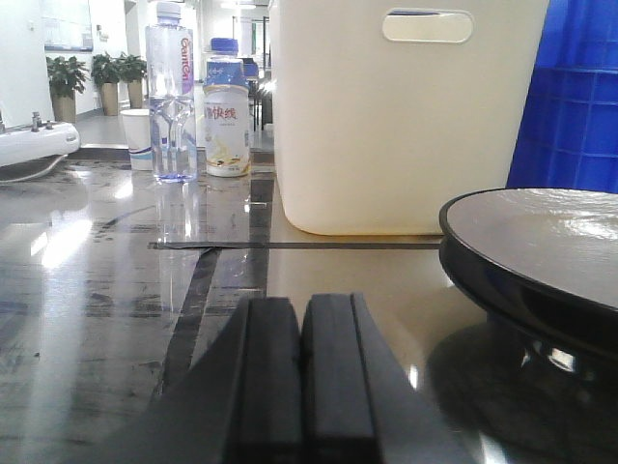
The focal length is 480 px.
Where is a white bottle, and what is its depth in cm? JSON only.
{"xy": [168, 39], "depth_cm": 58.5}
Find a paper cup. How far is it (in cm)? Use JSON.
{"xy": [136, 121], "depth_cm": 67.5}
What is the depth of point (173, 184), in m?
0.627
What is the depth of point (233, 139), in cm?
66.3
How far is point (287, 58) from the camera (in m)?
0.416
